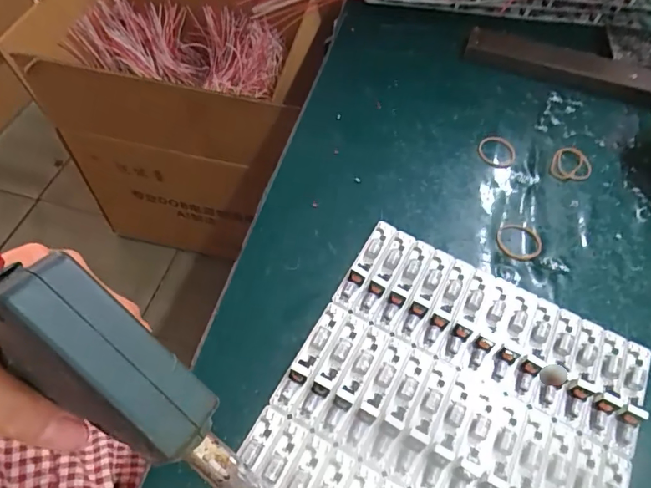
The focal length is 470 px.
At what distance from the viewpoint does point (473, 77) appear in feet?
1.425

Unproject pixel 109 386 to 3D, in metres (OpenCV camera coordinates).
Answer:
(-0.070, 0.046, 0.154)

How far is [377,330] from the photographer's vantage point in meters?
0.300

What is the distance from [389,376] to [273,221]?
0.135 meters

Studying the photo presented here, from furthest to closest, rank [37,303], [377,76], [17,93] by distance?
[17,93] → [377,76] → [37,303]

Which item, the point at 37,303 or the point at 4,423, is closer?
the point at 37,303

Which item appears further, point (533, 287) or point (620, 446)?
point (533, 287)

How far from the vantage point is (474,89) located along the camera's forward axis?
426 millimetres

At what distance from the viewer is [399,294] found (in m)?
0.305

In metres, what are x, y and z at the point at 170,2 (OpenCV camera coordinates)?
(-0.343, -0.534, 1.046)

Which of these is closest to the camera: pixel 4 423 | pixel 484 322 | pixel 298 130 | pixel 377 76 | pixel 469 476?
pixel 4 423

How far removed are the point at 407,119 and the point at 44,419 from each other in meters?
0.326

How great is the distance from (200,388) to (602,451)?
0.231 m

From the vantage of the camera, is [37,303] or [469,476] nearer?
[37,303]

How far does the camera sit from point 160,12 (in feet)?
3.636

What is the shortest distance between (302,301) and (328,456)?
3.73 inches

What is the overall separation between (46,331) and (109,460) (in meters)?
0.272

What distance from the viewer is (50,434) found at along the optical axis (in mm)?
194

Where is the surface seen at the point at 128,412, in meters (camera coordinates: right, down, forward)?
(-0.064, 0.055, 0.155)

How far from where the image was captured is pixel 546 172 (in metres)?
0.376

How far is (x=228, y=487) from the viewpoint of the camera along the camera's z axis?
0.565 ft

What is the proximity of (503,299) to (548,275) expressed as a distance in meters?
0.043

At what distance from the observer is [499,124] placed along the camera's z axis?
40.5 cm
